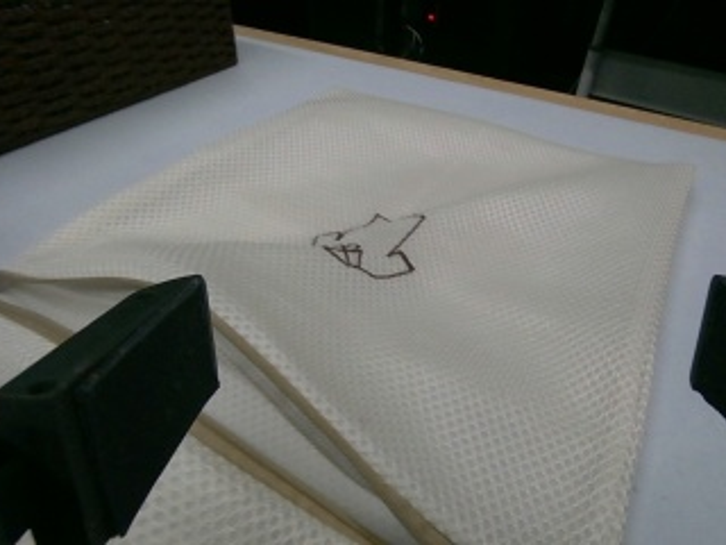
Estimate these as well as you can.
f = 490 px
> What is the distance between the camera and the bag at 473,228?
Depth: 0.282 m.
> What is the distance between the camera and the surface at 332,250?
Depth: 0.267 m.
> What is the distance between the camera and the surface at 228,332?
Depth: 0.192 m.
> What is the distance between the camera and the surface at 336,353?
Depth: 0.199 m.
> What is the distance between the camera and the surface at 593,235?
Depth: 0.272 m.
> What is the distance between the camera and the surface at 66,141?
Depth: 0.375 m.
